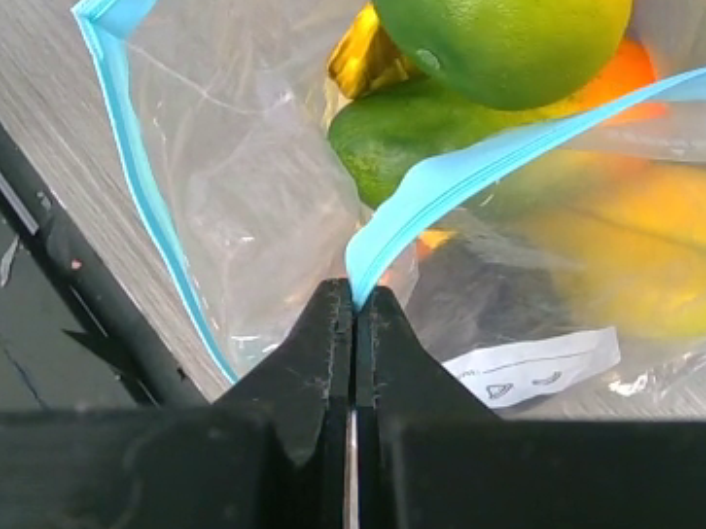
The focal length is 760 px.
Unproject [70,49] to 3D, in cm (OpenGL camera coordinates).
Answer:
(-17.0, 12.9, -45.3)

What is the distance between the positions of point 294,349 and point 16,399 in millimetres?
449

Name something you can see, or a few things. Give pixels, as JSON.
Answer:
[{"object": "dark fruit", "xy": [498, 300]}]

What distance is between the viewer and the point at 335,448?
0.261ft

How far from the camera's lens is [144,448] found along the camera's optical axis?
3.5 cm

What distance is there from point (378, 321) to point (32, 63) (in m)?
0.425

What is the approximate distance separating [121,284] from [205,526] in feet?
1.433

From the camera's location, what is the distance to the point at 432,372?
0.098 metres

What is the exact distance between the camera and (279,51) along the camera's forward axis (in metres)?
0.380

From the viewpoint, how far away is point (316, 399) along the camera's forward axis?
8.9 cm

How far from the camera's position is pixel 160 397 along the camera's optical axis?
467mm

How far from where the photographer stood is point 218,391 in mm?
429

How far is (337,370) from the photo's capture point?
0.100 m

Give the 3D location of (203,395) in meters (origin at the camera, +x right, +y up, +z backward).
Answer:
(-0.086, -0.075, -0.447)
